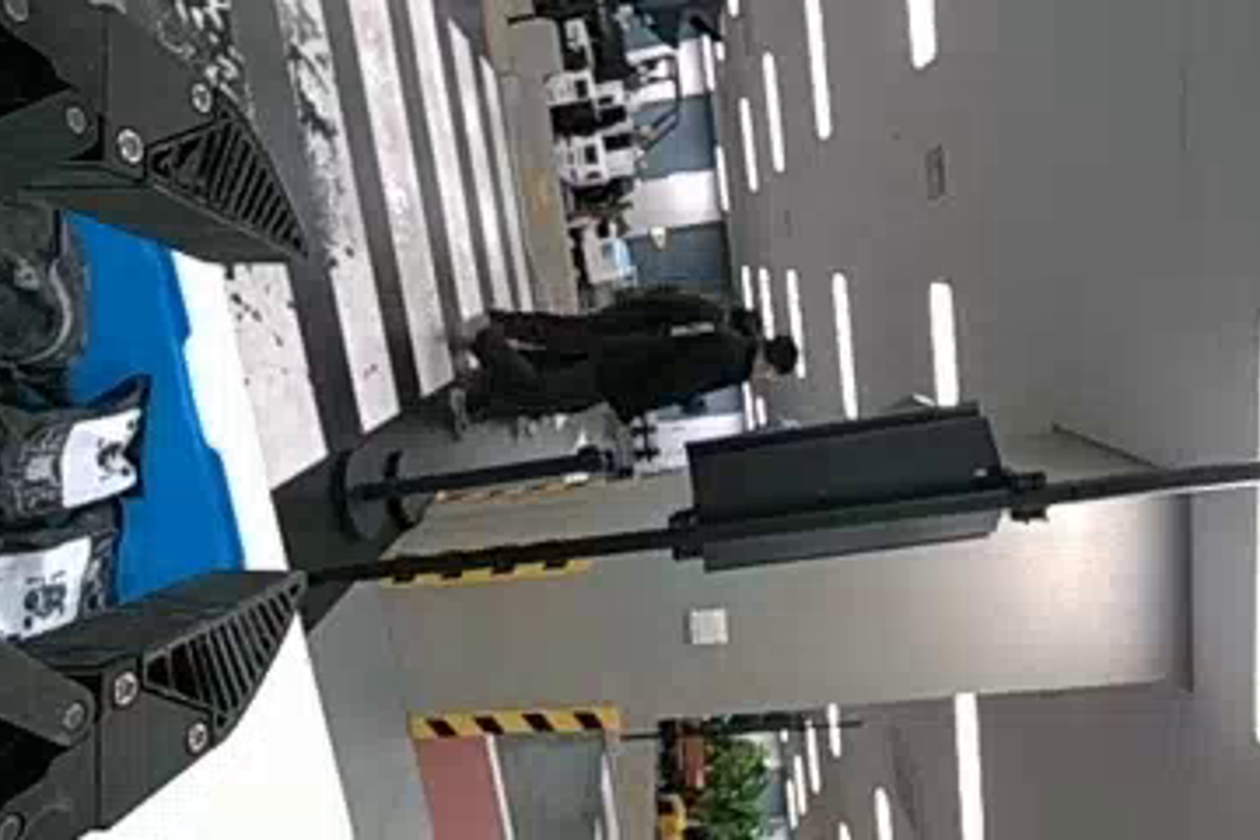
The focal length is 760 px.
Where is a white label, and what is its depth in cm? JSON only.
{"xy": [33, 582], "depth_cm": 42.2}
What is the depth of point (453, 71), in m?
4.934
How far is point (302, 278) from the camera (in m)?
2.533
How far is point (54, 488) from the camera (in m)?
0.447
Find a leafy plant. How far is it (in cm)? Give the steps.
Position in the image: (736, 778)
Edges: (707, 786), (763, 794)
Span in the image = √((763 − 707)² + (794 − 786)²) = 57 px
Physical span ≈ 80.1 cm
Distance from the camera = focal length × physical span / span in the image = 760 × 80.1 / 57 = 1068.0 cm
